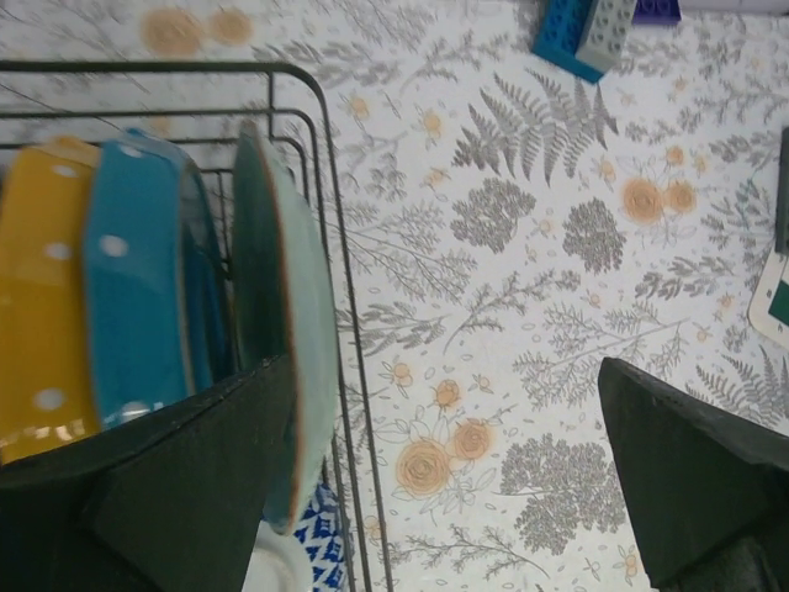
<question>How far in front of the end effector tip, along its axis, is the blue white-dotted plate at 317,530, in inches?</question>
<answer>0.5 in</answer>
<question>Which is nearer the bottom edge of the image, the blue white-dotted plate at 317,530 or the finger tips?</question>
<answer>the blue white-dotted plate at 317,530</answer>
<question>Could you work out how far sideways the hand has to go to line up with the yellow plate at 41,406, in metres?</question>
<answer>0.123 m to the left</answer>
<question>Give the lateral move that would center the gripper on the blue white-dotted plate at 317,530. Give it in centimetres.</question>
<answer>7.3 cm to the left</answer>
